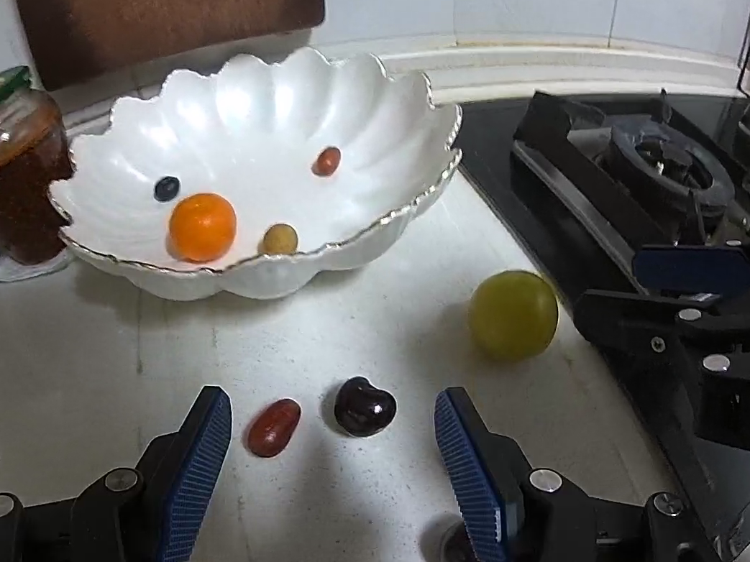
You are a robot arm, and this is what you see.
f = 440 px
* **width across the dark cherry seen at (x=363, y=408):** 3 centimeters
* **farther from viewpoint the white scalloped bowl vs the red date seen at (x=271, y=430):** the white scalloped bowl
